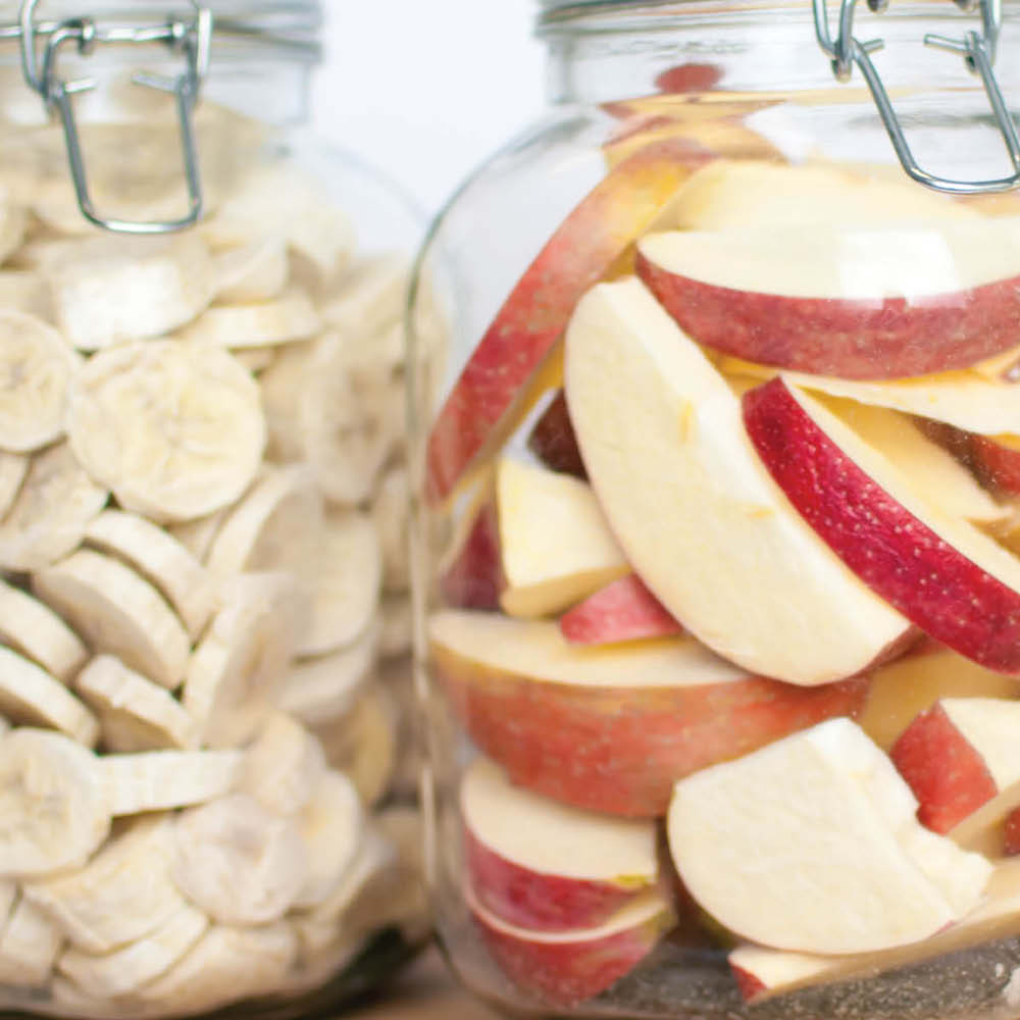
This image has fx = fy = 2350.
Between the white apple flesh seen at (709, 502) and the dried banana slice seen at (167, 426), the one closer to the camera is the white apple flesh.
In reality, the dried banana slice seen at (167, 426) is 3 centimeters wide.
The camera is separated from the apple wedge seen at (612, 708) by 36 centimeters.
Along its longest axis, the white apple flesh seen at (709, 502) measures 7 centimeters.
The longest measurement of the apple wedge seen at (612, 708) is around 6 centimeters.
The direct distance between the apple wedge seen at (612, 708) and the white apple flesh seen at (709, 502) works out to 4 centimeters.
